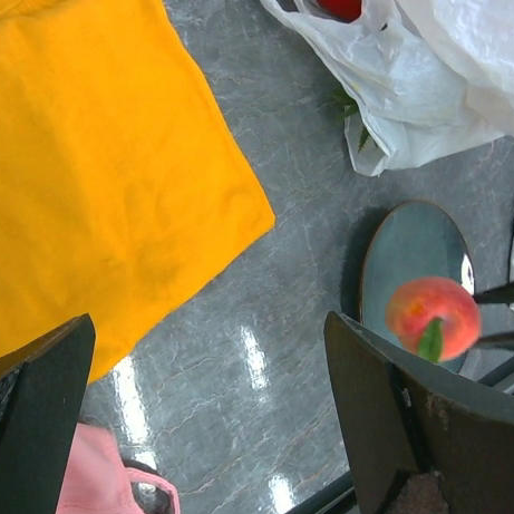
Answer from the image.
> Is the cloth near (51, 173) at a distance of less than 0.1 metres from the tips of the gripper fingers? Write 1 for yes and 0 for no.
0
> Robot, is the peach under 0.4 metres from your finger tips? Write 1 for yes and 0 for no.
1
